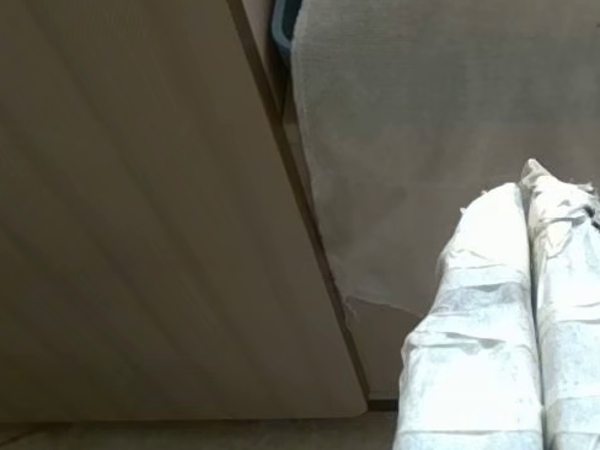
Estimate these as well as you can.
How far is the spot at pixel 204,401 from where the picture was taken?
Options: 68 cm | 100 cm
68 cm

How far is the spot at pixel 133,316 from where the picture was taken?
Options: 16 cm | 30 cm | 56 cm | 103 cm
56 cm

How far is the spot at pixel 320,6 from where the picture was taken?
Options: 50 cm | 70 cm | 36 cm
36 cm

How far is the spot at pixel 126,446 from where the picture was taken?
Options: 141 cm | 78 cm
78 cm

How far is the spot at pixel 347,10 from where the picture was taken?
Options: 35 cm | 56 cm
35 cm

How far is the spot at pixel 102,236 from where the picture was taken?
Options: 102 cm | 47 cm
47 cm

Camera distance of the spot at pixel 37,253?
Options: 25 cm | 50 cm | 35 cm
50 cm

How far is it from the spot at pixel 126,446 over to the spot at pixel 347,10?
Options: 120 cm | 55 cm
55 cm

